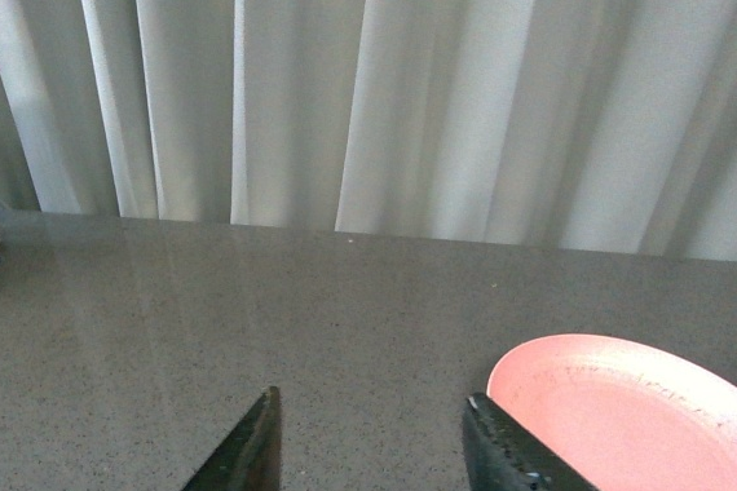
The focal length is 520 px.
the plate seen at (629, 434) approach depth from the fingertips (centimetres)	22.4
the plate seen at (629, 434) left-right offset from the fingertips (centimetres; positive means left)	-23.8
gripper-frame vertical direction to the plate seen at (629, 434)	down
